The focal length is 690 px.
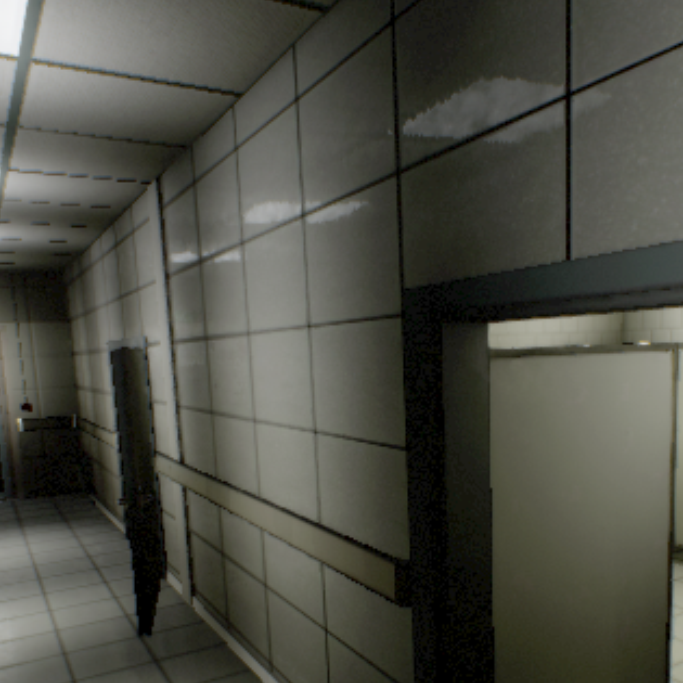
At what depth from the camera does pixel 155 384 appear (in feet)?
20.2

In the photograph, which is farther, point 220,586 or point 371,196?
point 220,586

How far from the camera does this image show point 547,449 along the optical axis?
272cm

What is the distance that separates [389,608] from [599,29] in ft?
6.83

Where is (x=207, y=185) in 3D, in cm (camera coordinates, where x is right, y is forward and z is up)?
(-79, 451, 90)

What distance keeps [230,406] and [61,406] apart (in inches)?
292

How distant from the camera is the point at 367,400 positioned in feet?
9.17

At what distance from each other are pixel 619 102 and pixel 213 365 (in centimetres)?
336

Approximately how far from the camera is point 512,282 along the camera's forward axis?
1.97 meters

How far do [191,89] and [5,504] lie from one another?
27.7 feet

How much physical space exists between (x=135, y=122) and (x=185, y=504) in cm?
275

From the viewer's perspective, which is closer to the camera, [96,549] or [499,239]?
[499,239]

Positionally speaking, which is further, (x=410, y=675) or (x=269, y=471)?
(x=269, y=471)

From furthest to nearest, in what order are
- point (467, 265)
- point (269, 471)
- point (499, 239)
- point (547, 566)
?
point (269, 471) > point (547, 566) > point (467, 265) > point (499, 239)

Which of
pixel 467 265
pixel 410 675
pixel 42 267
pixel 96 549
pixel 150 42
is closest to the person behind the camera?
pixel 467 265

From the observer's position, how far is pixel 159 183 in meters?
5.50

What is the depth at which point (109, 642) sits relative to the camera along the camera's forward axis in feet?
15.7

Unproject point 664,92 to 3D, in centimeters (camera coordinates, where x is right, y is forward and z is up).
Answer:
(71, 157, 53)

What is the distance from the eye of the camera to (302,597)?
347 cm

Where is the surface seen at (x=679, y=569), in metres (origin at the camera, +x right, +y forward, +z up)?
(2.96, 5.61, -1.99)

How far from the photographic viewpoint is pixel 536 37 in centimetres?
193

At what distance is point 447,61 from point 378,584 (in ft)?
6.11

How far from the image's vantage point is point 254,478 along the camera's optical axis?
159 inches
